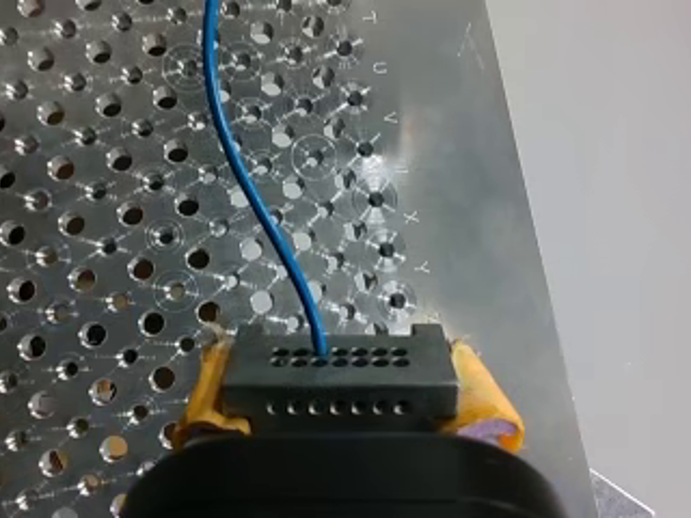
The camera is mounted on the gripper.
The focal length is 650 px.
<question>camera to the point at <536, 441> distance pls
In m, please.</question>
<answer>Roughly 0.252 meters from the viewpoint.</answer>
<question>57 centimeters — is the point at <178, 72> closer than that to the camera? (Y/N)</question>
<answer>Y.</answer>
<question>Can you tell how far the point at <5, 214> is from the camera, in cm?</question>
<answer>Roughly 22.4 centimeters from the viewpoint.</answer>
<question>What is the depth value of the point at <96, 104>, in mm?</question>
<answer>That's 235 millimeters.</answer>
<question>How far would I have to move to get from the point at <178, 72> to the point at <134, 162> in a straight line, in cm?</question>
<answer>I'd say 3.8 centimeters.</answer>
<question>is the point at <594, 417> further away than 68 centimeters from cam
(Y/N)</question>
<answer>N.</answer>
